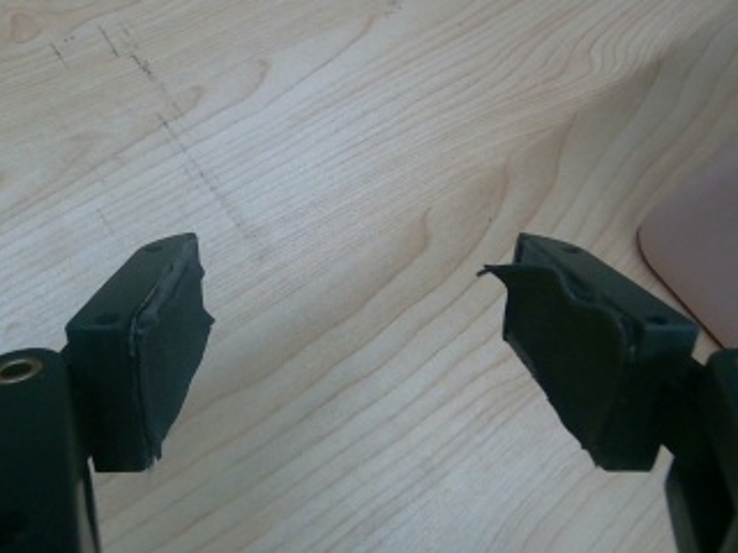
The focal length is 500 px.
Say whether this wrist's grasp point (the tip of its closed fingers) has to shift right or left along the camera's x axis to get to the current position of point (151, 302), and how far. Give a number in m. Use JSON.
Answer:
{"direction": "left", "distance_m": 0.029}

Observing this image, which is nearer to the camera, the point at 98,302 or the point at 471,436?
the point at 98,302

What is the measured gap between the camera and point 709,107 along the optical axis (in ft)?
0.97

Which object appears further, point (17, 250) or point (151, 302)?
point (17, 250)

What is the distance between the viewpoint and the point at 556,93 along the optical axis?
0.26 m

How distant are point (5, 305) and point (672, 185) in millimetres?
297

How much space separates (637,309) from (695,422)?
0.02 m

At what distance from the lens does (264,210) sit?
0.630 ft

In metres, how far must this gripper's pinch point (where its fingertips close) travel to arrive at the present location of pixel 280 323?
0.08

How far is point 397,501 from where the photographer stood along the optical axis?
17.0 cm

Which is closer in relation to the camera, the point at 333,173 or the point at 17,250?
the point at 17,250

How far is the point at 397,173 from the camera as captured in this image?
217 mm

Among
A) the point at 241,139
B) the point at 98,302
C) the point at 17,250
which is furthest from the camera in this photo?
the point at 241,139

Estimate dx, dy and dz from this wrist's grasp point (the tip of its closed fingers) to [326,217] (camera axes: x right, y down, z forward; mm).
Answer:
(-12, -19, 92)

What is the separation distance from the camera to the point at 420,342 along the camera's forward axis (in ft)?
0.63

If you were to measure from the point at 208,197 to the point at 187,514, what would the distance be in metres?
0.11

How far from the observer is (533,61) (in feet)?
0.88

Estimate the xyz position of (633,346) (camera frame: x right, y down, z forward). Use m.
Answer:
(0.038, 0.010, 0.076)

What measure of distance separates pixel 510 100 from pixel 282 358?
0.562 ft

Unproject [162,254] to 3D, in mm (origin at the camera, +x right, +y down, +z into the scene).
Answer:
(-40, -4, 93)

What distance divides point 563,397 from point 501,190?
15.5 centimetres

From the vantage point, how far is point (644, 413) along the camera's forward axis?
0.260ft

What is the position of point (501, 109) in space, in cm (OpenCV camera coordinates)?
(6.3, -8.1, 24.8)

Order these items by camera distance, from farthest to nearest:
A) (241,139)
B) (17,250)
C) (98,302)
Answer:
(241,139)
(17,250)
(98,302)

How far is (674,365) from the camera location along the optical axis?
0.08m

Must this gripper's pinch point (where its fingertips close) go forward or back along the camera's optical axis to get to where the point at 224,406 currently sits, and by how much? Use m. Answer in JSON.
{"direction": "forward", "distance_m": 0.055}

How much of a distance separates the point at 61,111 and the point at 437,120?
0.16 metres
